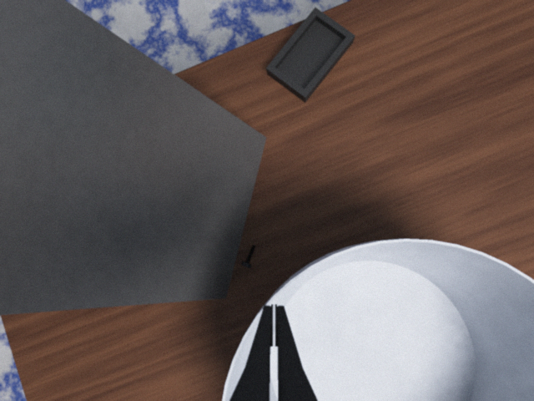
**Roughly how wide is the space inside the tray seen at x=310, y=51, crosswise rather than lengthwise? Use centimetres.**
~3.5cm

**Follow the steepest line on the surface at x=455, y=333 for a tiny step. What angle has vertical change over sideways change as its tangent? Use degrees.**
~0 deg

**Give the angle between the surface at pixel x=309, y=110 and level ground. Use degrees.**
~0 deg

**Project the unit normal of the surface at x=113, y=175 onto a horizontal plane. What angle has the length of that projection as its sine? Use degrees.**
~65 deg

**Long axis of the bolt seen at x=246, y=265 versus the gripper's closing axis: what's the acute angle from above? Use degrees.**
~68 deg

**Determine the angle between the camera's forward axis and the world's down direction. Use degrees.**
~7 deg

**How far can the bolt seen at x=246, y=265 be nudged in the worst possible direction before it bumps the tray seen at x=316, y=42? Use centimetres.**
~14.2cm

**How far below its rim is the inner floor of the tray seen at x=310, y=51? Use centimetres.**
~0.8cm

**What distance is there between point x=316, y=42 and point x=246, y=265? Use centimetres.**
~21.8cm

